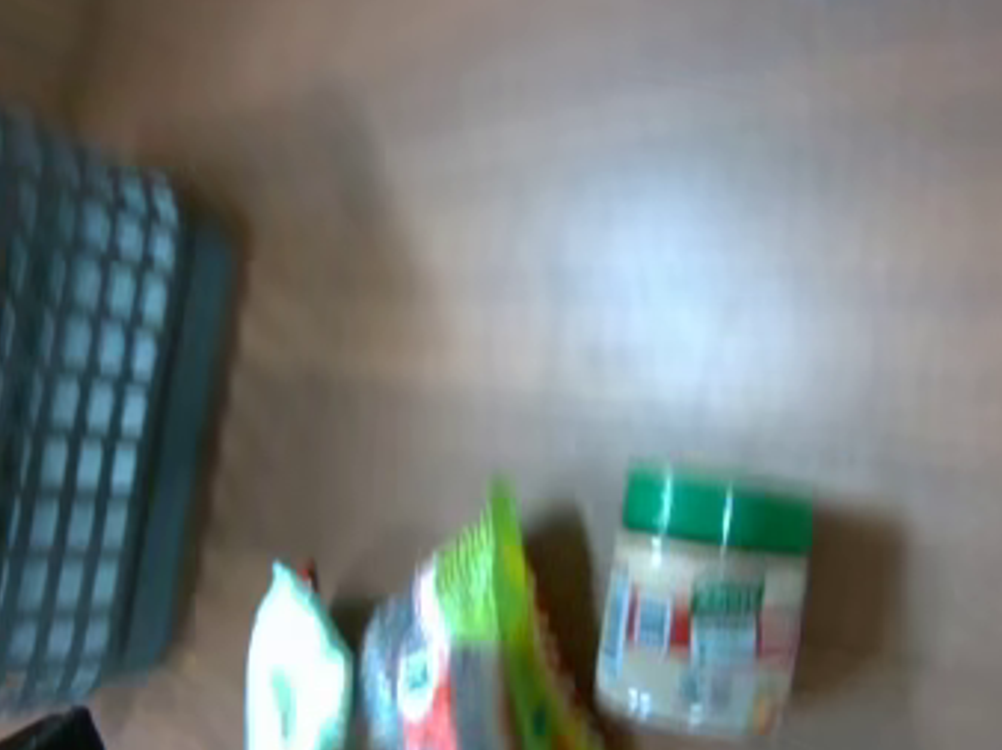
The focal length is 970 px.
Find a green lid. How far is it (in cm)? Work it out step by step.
Position in the image: (683, 505)
Edge pixels: (627, 494), (812, 525)
Apparent size = sqrt((812 - 627)**2 + (525 - 494)**2) = 188 px
Physical size ~ 6.1 cm
Distance = focal length * physical size / apparent size = 970 * 6.1 / 188 = 31.5 cm
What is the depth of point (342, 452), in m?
0.54
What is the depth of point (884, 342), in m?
0.34
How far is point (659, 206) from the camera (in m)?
0.42
